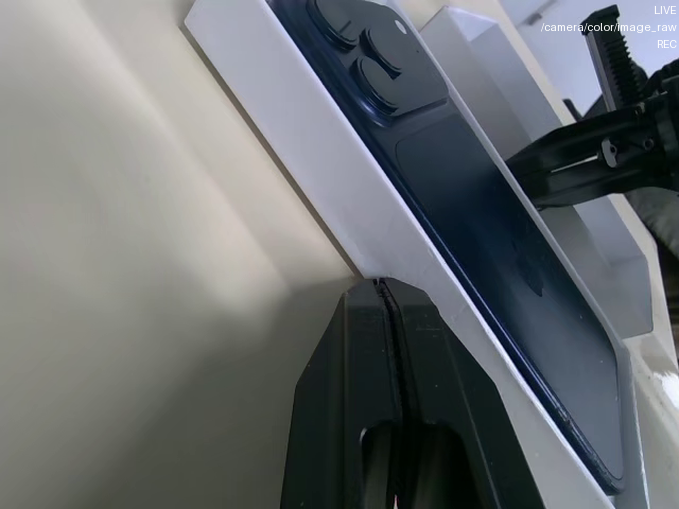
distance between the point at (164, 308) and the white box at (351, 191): 4.7 centimeters.
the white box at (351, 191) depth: 9.6 centimeters.
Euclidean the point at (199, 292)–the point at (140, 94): 4.7 centimeters.
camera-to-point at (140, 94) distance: 9.2 centimeters.
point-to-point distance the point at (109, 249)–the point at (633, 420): 15.2 centimeters.
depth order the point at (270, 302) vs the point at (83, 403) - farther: The point at (270, 302).
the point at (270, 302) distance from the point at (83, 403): 4.0 centimeters.
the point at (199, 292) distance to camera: 8.1 centimeters.
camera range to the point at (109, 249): 7.4 centimeters.
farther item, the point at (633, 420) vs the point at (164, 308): The point at (633, 420).
